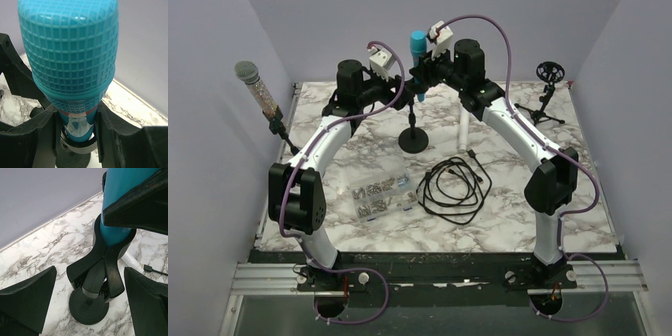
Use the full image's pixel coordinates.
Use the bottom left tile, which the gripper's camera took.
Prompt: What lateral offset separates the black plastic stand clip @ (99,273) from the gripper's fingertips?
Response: right: 0.3 inches

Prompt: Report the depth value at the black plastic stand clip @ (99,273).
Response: 4.8 inches

